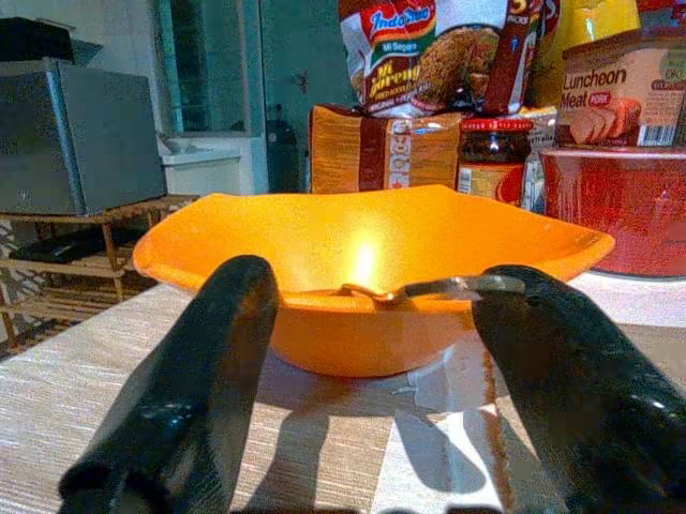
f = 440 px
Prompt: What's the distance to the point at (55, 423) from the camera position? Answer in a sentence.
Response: In camera coordinates, the point at (55, 423) has a depth of 0.146 metres.

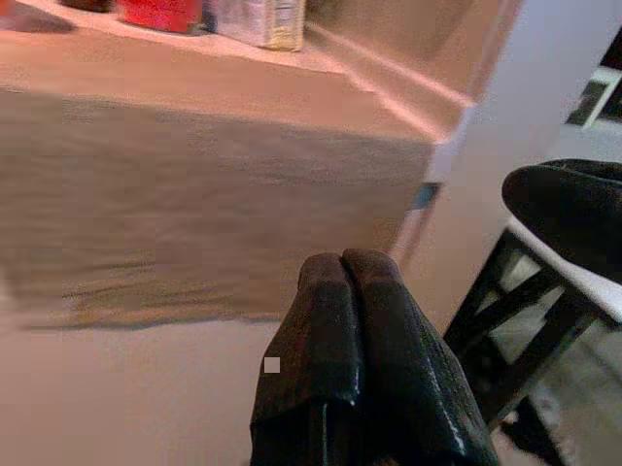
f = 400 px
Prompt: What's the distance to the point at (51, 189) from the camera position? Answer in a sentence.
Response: In camera coordinates, the point at (51, 189) has a depth of 0.219 metres.

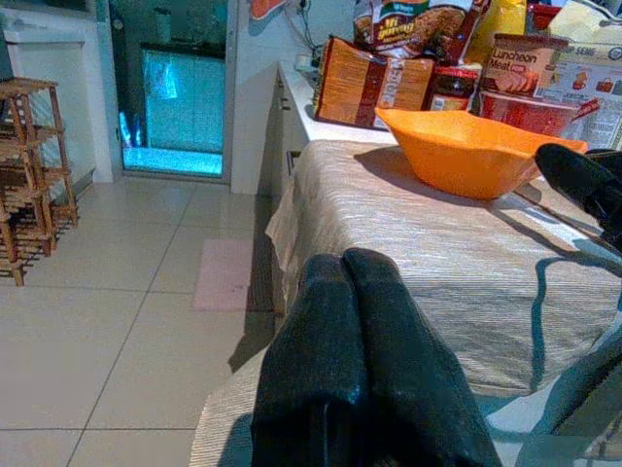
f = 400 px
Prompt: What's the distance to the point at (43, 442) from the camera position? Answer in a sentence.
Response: In camera coordinates, the point at (43, 442) has a depth of 0.792 metres.

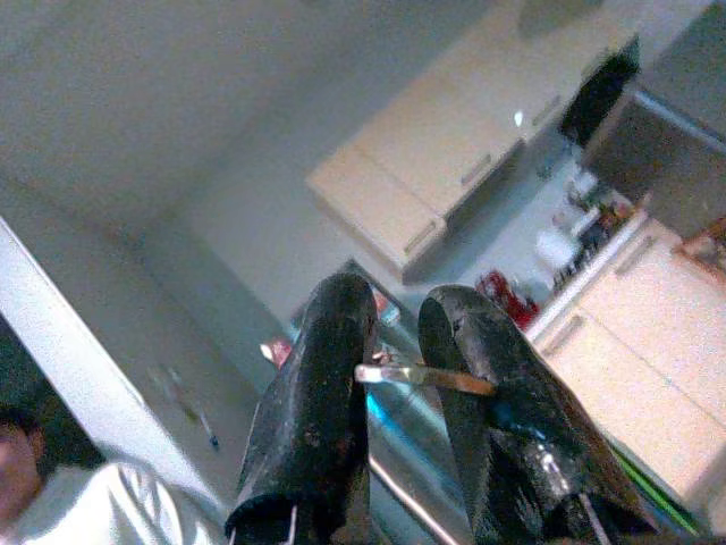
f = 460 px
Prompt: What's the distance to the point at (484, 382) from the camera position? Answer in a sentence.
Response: In camera coordinates, the point at (484, 382) has a depth of 0.066 metres.

